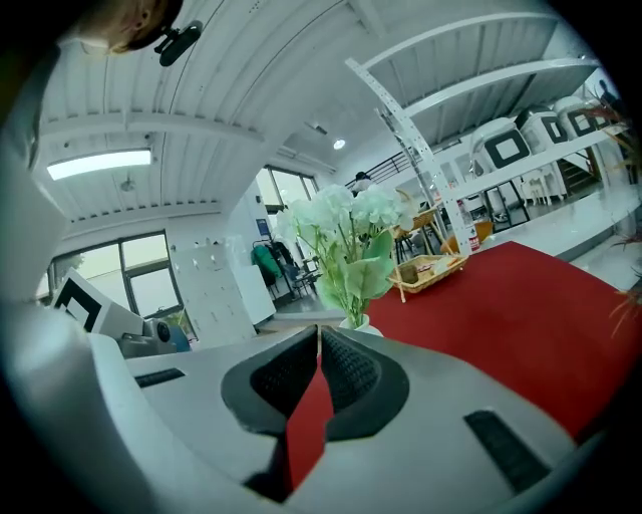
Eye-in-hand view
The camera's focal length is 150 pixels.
What's the z-distance of the flowers at (346,236) from the camera? [m] Leave out the unit. Not visible? Then just say 'null'. 0.15
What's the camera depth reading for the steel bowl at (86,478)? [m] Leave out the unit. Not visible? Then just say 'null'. null
How far away from the viewer does pixel (403,178) sit? [m] Leave out the unit. 4.95
Locate a vase and estimate the distance from the camera (m). Not visible? Then just say 'null'. (358,324), 0.16 m
